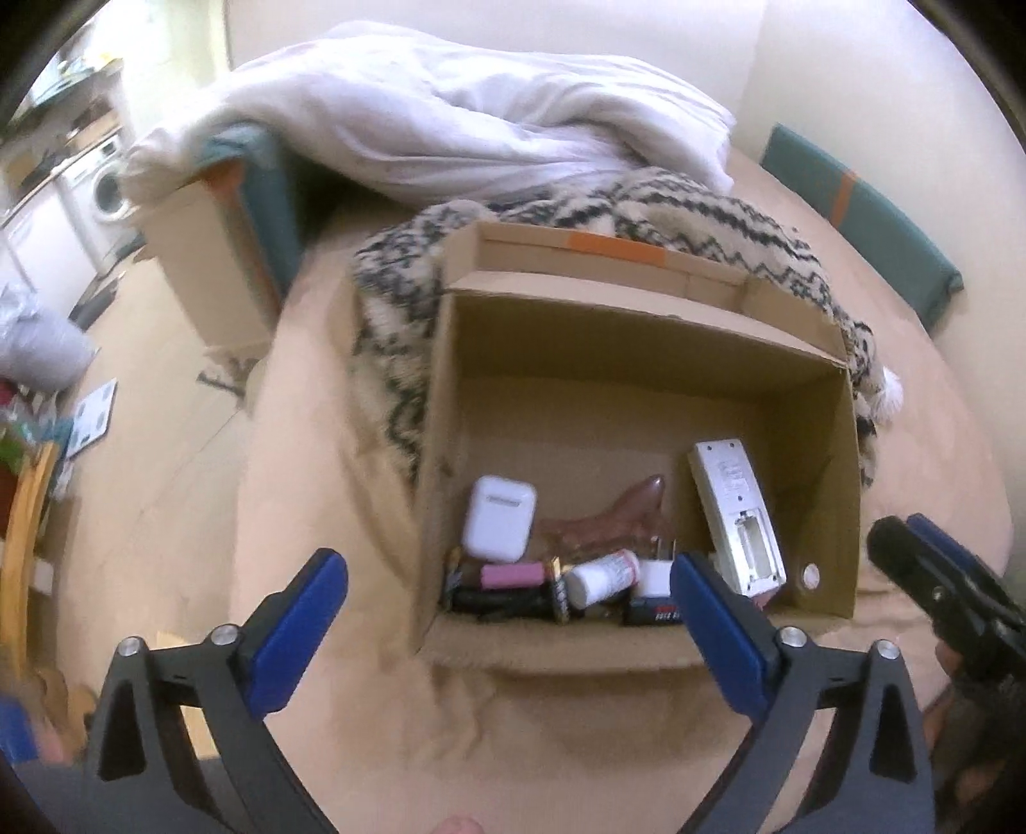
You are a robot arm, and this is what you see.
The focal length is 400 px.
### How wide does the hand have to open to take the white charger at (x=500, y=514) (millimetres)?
42 mm

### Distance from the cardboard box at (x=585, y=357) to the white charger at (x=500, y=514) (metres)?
0.119 m

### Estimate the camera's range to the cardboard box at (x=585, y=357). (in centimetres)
26.0 cm

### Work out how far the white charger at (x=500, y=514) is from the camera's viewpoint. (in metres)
0.255 m

